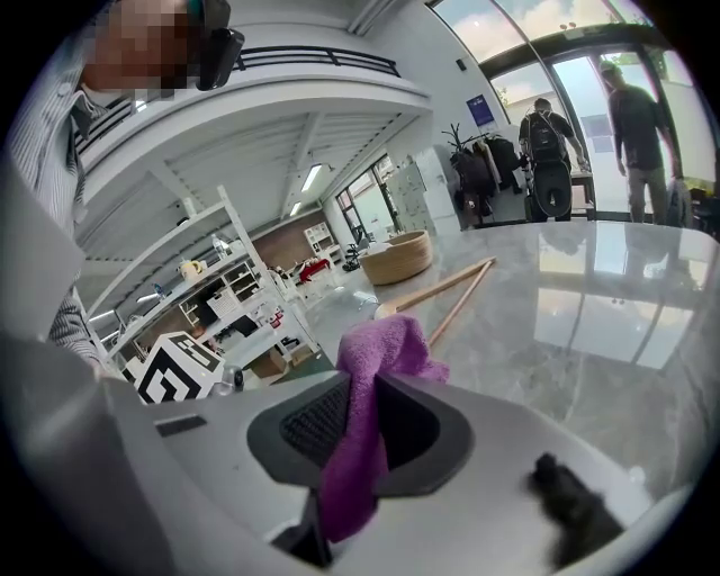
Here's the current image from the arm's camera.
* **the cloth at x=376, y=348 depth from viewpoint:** 9.5 centimeters
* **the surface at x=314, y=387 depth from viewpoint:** 6.4 centimeters
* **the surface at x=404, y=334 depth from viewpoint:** 10.8 centimeters
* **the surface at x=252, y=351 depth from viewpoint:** 131.3 centimeters
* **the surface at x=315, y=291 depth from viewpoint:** 461.3 centimeters
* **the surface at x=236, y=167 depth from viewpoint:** 193.2 centimeters
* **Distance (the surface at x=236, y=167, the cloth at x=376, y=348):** 333.2 centimeters
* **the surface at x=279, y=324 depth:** 150.6 centimeters
